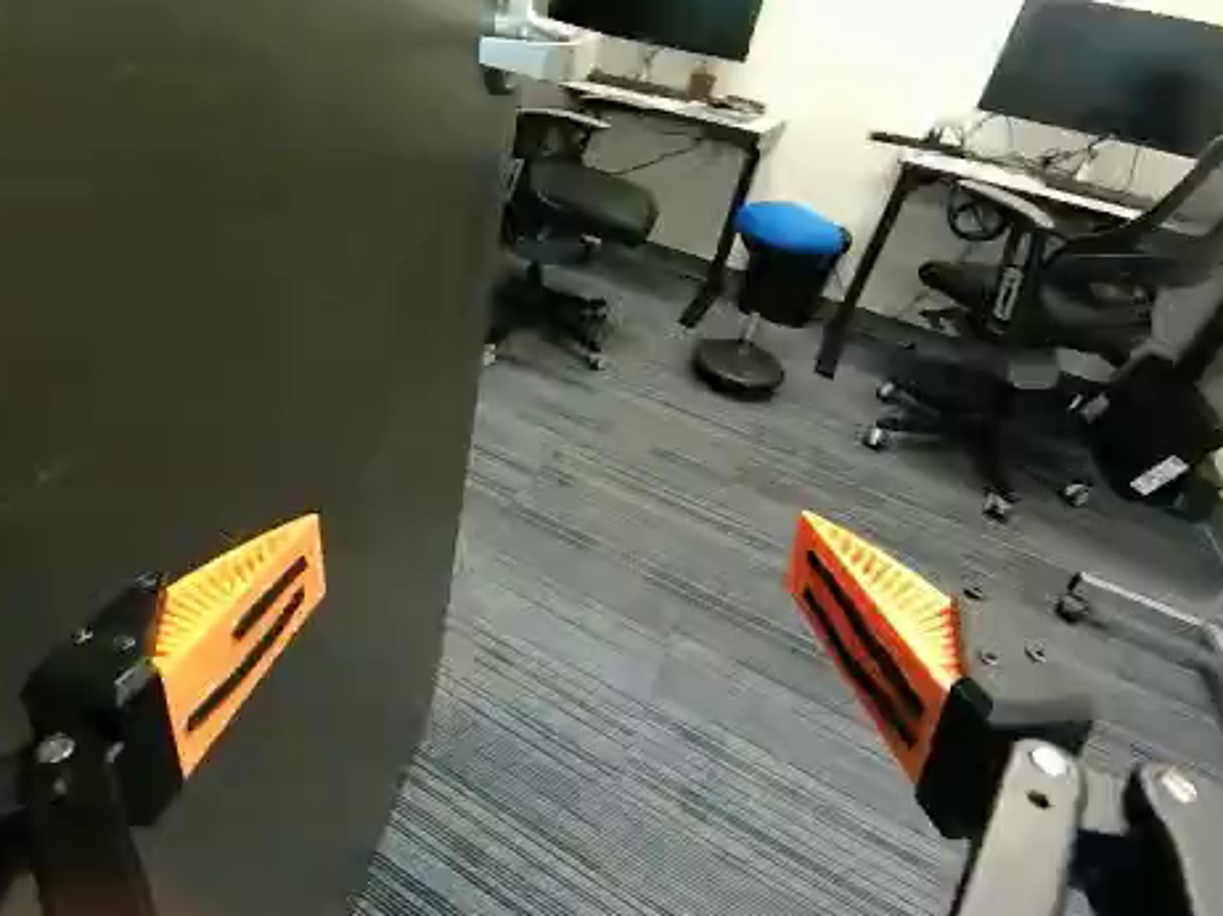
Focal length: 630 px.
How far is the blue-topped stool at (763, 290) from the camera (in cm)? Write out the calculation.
Real span ≈ 60.5 cm
Endpoints: (717, 386), (804, 208)
Span in pixels = √((804 - 717)² + (386 - 208)²) = 198 px
Depth = focal length × real span / span in pixels = 630 × 60.5 / 198 = 192.5 cm
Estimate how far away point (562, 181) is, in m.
1.955
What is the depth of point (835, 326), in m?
2.542
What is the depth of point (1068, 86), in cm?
200.5
